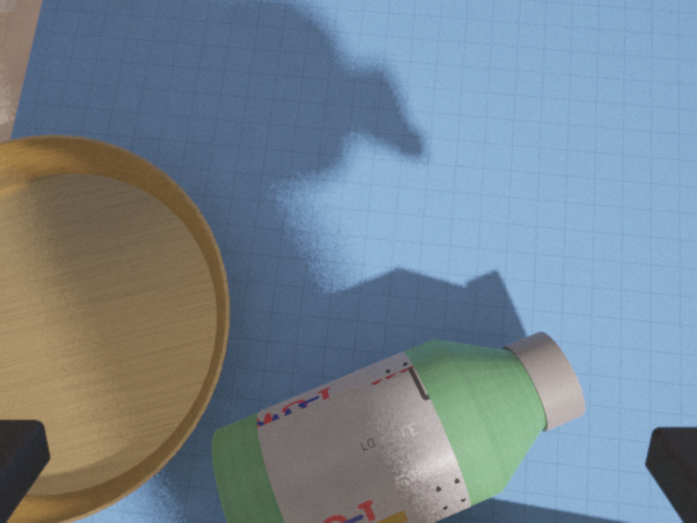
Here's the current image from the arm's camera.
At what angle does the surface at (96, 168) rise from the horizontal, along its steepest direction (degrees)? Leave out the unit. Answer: 58
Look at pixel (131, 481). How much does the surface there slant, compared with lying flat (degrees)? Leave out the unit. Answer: 67
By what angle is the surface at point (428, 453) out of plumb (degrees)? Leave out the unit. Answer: 81
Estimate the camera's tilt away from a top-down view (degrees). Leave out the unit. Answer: 12
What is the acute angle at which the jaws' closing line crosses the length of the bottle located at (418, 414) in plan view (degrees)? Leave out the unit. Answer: 23
